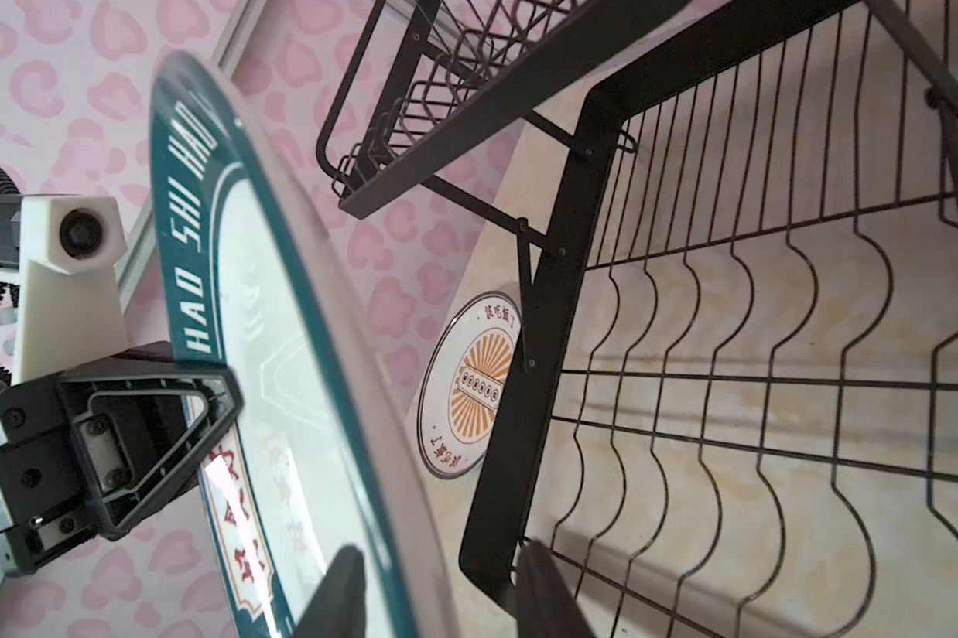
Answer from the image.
<question>Suppose two copies of the navy lettered plate near (318, 492) slid sideways at the same speed in opposite directions. Which way, left or right, is the one that exits the photo last going?</question>
<answer>Right.</answer>
<question>Where would you grab the navy lettered plate near (318, 492), its left or right side, to pull it in toward the middle of the image?</question>
<answer>Right.</answer>
